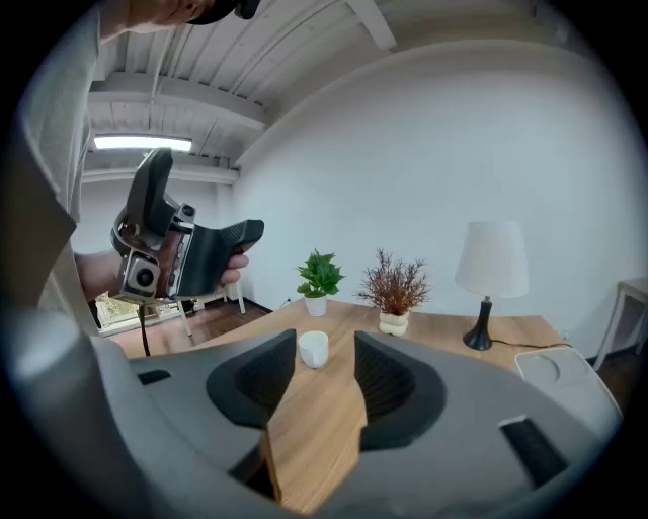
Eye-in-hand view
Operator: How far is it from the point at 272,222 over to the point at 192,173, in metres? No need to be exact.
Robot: ~1.84 m
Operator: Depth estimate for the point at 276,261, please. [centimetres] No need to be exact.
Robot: ~200 cm
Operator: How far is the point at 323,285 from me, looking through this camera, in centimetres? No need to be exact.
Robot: ~64 cm
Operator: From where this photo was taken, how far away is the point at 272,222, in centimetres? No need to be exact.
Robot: ~193 cm
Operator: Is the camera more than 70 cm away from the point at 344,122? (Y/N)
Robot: Y
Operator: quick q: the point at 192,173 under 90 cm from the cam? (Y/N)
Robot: N
